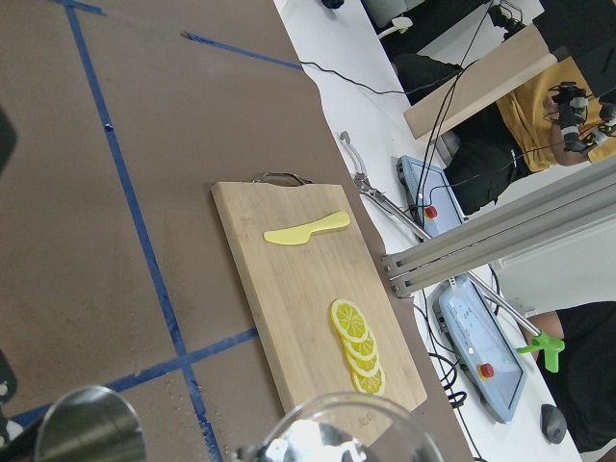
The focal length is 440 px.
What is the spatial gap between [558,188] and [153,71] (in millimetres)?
501

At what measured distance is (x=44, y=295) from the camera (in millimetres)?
344

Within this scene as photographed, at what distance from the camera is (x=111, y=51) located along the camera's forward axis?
1.620ft

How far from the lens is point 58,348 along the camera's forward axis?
335 mm

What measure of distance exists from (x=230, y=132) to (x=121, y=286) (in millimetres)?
264

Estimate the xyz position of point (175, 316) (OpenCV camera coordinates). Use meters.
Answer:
(-0.124, 0.081, 0.414)

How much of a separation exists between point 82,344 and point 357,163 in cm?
74.1

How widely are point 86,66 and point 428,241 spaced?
1.569 ft

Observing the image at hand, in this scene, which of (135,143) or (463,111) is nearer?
(135,143)

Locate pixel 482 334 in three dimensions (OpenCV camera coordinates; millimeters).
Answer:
(395, 239, 1013)

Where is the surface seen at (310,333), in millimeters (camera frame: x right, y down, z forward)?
(1, 117, 502)

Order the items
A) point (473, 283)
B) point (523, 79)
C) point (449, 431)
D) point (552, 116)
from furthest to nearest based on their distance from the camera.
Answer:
point (552, 116)
point (523, 79)
point (473, 283)
point (449, 431)

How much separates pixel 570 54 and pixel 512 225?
2.478 ft

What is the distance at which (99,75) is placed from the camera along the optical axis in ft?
1.539

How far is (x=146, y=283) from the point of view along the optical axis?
1.339 ft

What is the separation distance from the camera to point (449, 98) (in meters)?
1.226

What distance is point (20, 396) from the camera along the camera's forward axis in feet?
1.004

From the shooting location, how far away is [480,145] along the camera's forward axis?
1494mm

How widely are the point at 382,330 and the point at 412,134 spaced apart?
0.843m

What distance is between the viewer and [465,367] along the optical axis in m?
0.928

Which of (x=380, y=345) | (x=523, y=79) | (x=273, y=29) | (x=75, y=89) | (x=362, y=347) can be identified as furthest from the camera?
(x=523, y=79)

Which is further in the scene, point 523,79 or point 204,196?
point 523,79
